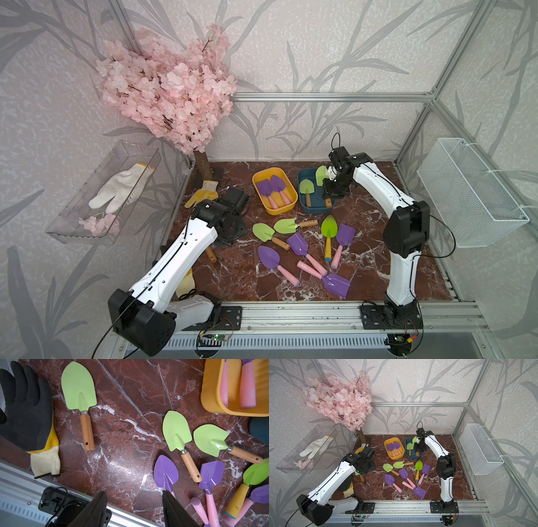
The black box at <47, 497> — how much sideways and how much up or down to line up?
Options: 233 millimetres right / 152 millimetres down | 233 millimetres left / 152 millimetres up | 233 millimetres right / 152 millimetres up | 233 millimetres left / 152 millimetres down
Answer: 233 millimetres left / 152 millimetres down
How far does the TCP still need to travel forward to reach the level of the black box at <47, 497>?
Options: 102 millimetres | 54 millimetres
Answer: 102 millimetres
